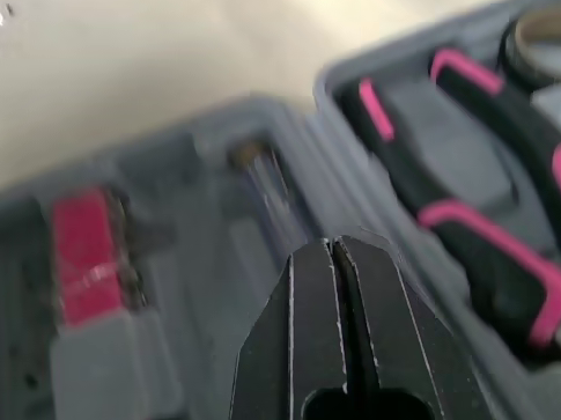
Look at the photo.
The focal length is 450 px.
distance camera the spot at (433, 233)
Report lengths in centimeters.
12.0 cm
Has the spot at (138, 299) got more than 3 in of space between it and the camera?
yes
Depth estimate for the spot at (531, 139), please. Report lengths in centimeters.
13.1 cm
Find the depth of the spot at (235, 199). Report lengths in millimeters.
148 mm
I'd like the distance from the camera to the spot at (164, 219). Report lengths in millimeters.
146 mm
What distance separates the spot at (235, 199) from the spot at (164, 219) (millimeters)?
23 mm
